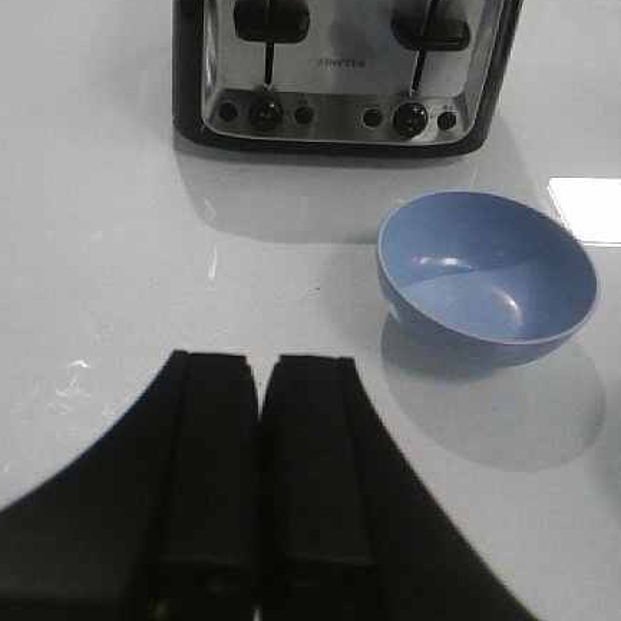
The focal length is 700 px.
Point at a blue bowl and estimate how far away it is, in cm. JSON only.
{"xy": [484, 277], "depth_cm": 49.5}
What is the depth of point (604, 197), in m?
0.587
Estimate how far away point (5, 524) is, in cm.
6.9
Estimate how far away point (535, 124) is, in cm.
66.3
